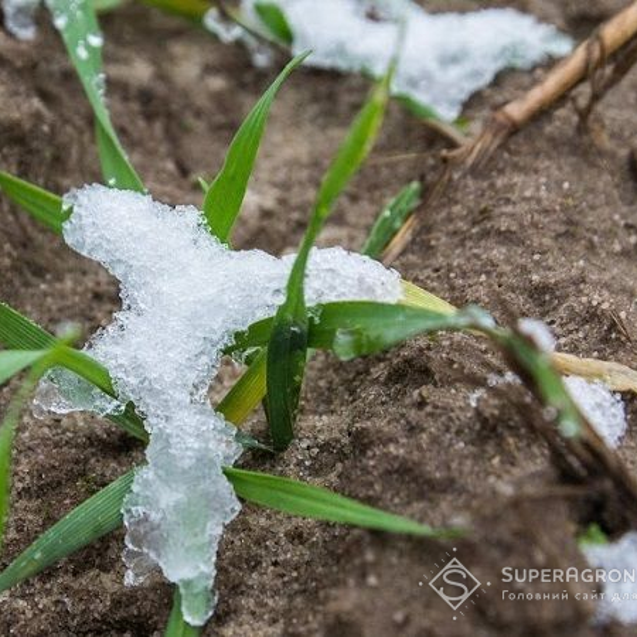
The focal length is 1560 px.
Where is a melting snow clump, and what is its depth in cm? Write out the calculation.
Pixel: (186, 364)
Edge pixels: (186, 615), (190, 207)
Size in the image = √((190 - 186)² + (615 - 207)²) = 408 px
Physical size ≈ 6.3 cm
Distance from the camera = focal length · physical size / size in the image = 1560 · 6.3 / 408 = 24.1 cm
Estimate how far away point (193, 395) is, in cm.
24.0
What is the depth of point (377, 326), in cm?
22.6
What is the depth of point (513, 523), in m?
0.22
